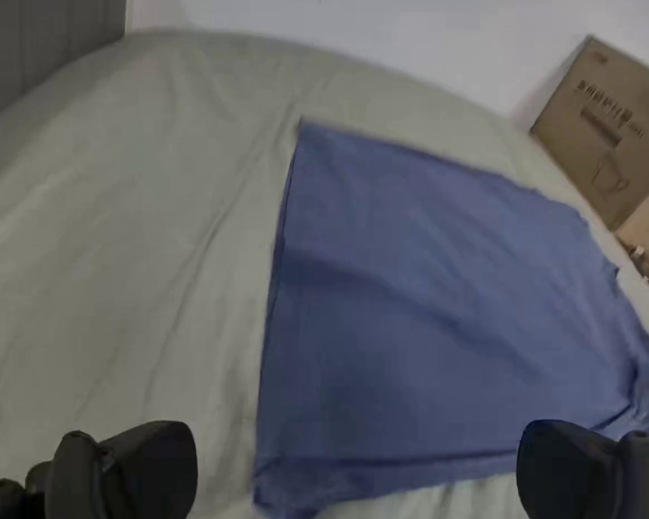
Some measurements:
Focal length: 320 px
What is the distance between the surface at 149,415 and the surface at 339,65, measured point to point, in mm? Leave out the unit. 875
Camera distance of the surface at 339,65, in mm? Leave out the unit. 762
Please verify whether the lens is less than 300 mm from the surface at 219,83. No.
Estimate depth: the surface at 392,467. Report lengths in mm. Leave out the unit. 180
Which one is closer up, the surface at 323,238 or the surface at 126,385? surface at 126,385
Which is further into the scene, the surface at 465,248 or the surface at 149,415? surface at 465,248
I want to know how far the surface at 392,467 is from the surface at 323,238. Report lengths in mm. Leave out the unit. 209
